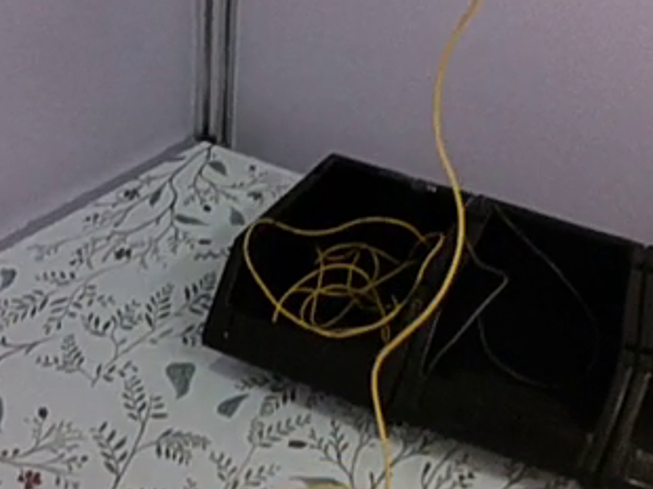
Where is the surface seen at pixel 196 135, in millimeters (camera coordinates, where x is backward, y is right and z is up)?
(-763, -140, 117)

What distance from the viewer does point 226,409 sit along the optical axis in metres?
0.416

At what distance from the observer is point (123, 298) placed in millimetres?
493

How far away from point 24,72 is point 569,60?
0.445 m

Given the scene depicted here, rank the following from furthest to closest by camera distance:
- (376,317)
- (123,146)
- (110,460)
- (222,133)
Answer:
1. (222,133)
2. (123,146)
3. (376,317)
4. (110,460)

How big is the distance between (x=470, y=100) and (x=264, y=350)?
32.4 centimetres

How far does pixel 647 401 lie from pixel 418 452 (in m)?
0.170

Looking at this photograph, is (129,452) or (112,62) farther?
(112,62)

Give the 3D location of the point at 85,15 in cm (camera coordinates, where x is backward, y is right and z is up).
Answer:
(-56.0, -20.4, 19.1)

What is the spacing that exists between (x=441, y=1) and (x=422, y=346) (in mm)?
339

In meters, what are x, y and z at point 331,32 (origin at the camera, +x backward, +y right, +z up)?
(-0.660, 0.005, 0.200)

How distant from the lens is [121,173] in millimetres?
678

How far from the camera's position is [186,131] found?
29.52 inches

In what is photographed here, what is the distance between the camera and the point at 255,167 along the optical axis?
67.7cm

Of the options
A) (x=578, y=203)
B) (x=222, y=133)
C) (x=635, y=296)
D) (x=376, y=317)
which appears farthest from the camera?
(x=222, y=133)

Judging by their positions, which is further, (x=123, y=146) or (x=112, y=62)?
(x=123, y=146)

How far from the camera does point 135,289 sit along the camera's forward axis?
19.77 inches

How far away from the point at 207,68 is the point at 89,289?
0.317m

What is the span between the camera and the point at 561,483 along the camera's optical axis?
0.387m

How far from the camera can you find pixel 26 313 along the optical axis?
467 mm

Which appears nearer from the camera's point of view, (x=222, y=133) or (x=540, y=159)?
(x=540, y=159)

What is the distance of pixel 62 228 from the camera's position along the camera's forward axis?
1.833 ft

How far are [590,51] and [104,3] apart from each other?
414mm
